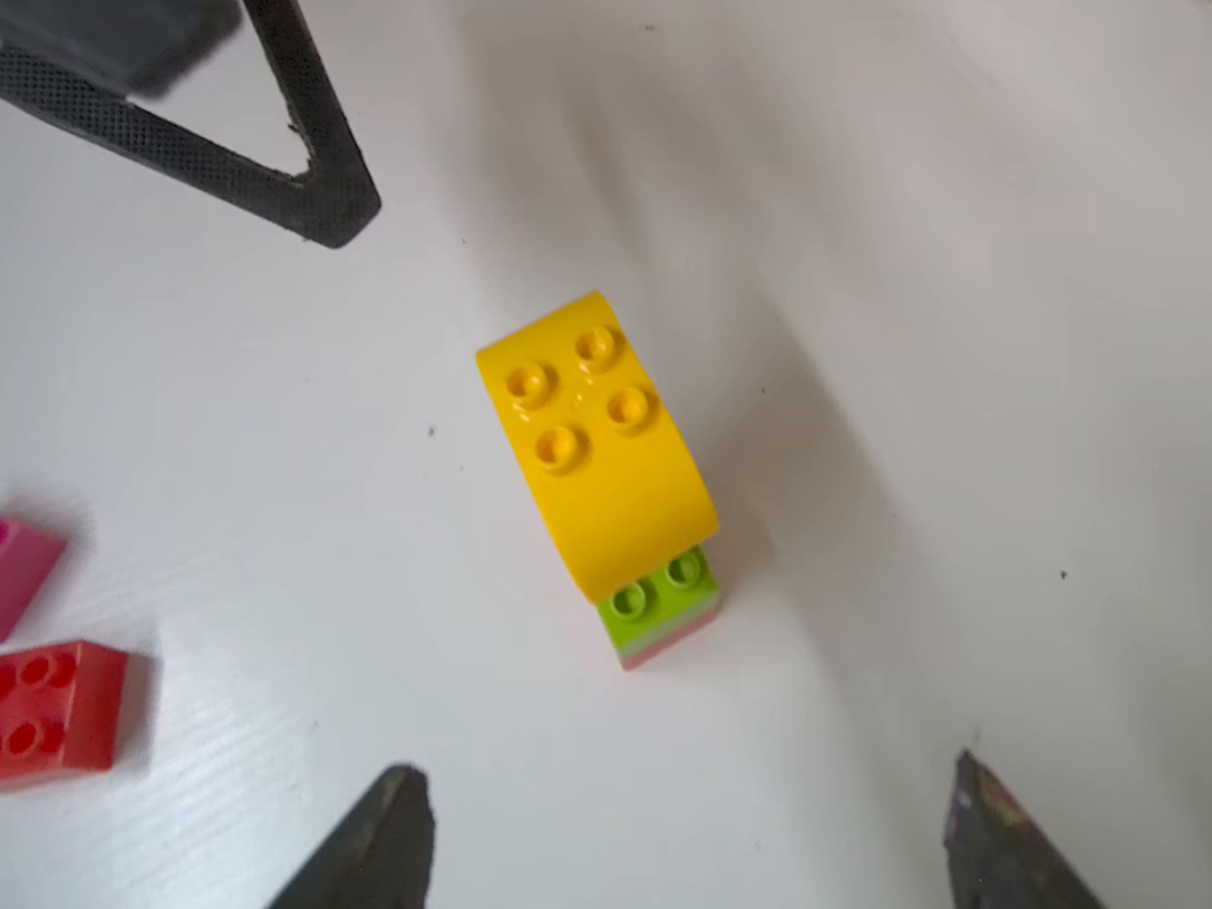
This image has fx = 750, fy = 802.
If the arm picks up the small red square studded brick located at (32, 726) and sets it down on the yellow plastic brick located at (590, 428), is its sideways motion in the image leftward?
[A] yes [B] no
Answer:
B
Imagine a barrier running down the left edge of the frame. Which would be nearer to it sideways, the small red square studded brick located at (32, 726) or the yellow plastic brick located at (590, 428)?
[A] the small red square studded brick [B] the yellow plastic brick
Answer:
A
